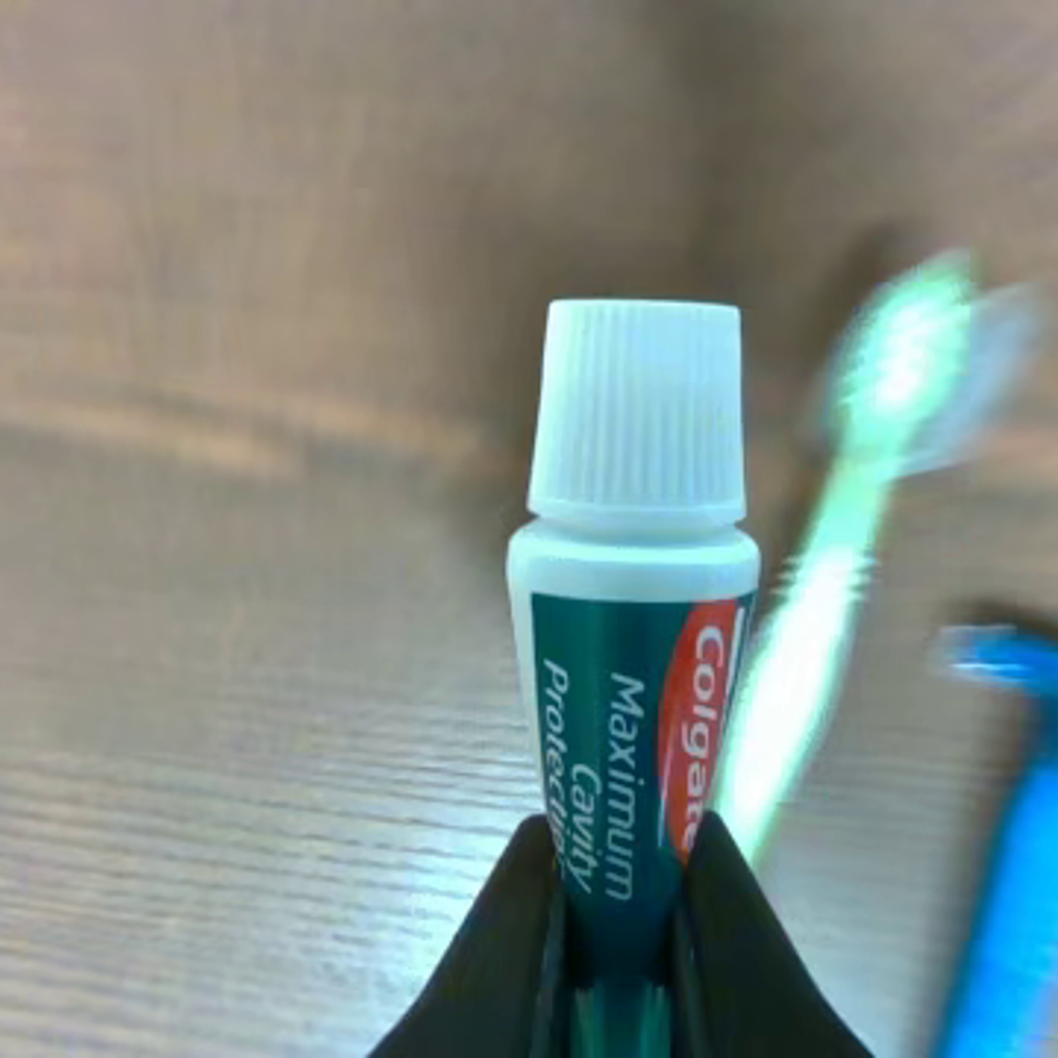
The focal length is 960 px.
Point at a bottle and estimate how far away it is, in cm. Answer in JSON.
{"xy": [630, 556], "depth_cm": 7.6}
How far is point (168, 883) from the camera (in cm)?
20.7
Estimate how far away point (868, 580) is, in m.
0.20
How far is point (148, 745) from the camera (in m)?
0.21
